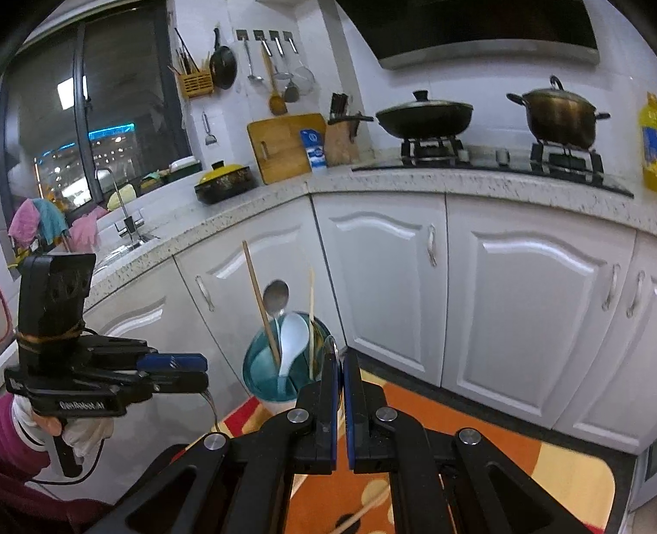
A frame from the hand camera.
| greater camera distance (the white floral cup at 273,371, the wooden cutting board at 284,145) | the wooden cutting board |
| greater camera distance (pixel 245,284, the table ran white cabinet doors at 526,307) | pixel 245,284 |
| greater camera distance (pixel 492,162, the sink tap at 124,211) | the sink tap at 124,211 |
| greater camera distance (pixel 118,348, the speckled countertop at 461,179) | the speckled countertop at 461,179 |
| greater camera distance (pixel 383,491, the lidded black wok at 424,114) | the lidded black wok at 424,114 |
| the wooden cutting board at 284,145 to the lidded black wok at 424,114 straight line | 24.0 inches |
